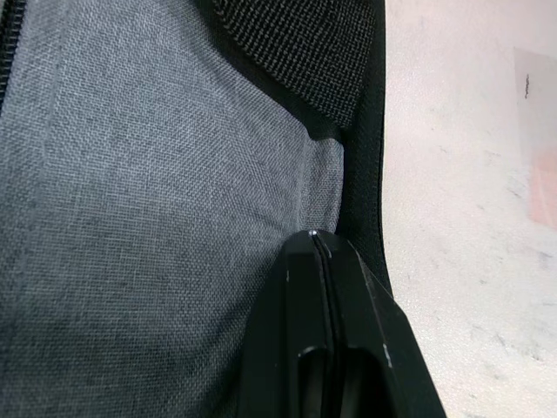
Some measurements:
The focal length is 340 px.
Prompt: If you measured from the camera, would the spot at (123, 282) or the spot at (199, 59) be closer?
Response: spot at (123, 282)

Prompt: If you measured from the camera, would the spot at (75, 233) or the spot at (204, 31) be closer?
Response: spot at (75, 233)

Prompt: If you measured from the camera, would the spot at (29, 312) or the spot at (241, 187) be closer?
Response: spot at (29, 312)

Prompt: If you measured straight from the spot at (83, 82) to the spot at (204, 31) with a ruler, what would you get? (in millimeters)
Response: 35

